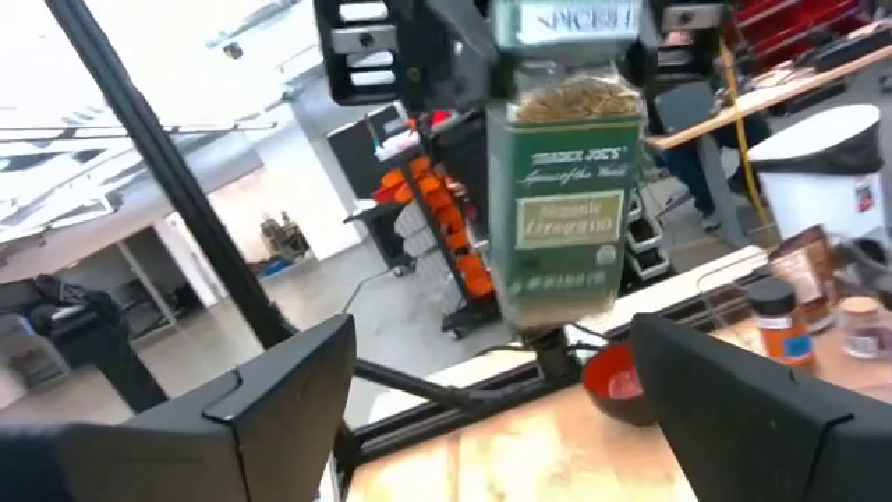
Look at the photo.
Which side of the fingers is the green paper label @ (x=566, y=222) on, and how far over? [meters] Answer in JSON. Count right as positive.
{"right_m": 0.024}

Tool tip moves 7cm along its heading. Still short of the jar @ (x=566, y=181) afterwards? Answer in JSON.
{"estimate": false}

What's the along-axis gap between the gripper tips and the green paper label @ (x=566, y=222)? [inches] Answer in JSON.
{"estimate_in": 1.2}

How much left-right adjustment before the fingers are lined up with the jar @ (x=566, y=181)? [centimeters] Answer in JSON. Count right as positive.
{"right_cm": 2.2}

